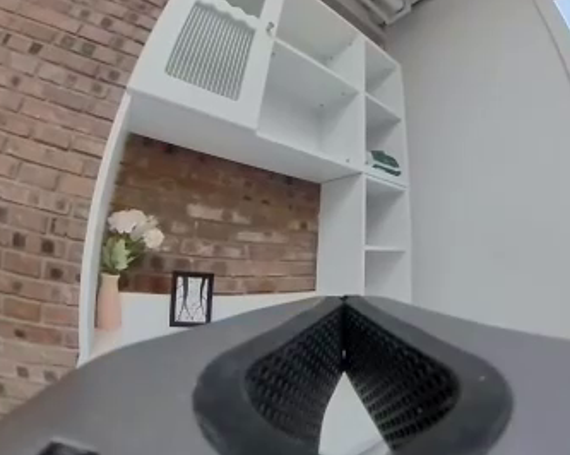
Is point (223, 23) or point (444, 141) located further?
point (444, 141)

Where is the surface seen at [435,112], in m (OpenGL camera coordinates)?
(0.824, 0.621, -1.160)

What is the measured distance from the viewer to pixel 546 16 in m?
0.58

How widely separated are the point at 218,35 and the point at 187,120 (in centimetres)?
24.6

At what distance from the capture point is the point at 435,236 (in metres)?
1.15

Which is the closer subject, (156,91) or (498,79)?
(156,91)

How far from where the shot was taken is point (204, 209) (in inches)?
35.14

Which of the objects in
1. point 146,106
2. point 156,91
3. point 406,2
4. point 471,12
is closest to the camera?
point 156,91

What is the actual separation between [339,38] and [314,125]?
0.44m

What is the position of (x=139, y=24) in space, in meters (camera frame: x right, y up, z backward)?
(-0.577, 0.686, -0.730)

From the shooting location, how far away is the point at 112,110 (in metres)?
0.72

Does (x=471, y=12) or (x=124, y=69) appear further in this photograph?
(x=471, y=12)

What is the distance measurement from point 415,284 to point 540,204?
710 millimetres

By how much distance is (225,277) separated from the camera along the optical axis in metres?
0.93

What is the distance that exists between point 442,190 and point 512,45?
89.5 cm

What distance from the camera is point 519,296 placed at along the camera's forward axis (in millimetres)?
815

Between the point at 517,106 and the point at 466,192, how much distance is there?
49.8cm

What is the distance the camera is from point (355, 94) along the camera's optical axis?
898mm

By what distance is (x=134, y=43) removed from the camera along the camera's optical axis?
733 millimetres

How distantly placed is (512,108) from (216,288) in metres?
1.48

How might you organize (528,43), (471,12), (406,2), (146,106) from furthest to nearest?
(406,2)
(471,12)
(528,43)
(146,106)

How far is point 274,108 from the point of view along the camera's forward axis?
3.117 feet

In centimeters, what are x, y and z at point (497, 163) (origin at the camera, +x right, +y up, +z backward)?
(95.8, 25.2, -89.6)
